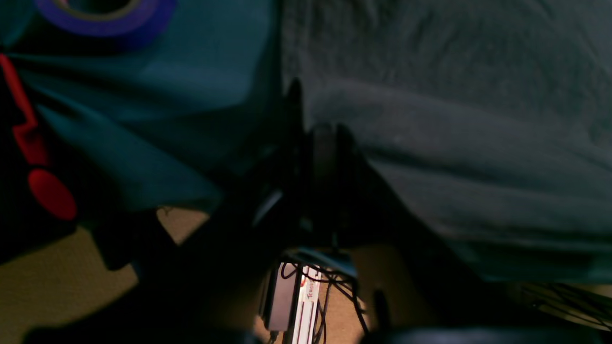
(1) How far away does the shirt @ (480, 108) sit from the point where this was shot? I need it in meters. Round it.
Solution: about 0.17 meters
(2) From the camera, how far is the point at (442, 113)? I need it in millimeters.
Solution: about 162 millimeters
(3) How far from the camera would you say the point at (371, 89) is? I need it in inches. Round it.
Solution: about 6 inches
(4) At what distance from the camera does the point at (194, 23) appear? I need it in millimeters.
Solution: about 151 millimeters
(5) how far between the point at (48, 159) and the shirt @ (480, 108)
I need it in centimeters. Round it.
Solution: about 22 centimeters
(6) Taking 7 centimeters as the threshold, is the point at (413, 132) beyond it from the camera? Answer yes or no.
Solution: yes
